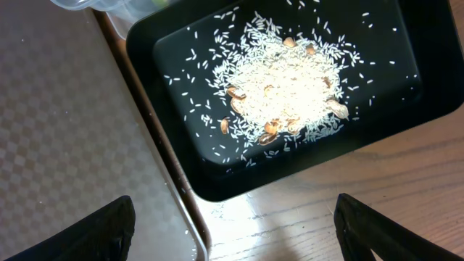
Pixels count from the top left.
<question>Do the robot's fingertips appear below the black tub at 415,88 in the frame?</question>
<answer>yes</answer>
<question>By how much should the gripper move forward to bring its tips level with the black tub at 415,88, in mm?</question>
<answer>171 millimeters</answer>
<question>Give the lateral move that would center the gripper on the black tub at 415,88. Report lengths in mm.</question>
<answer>right 194 millimeters</answer>
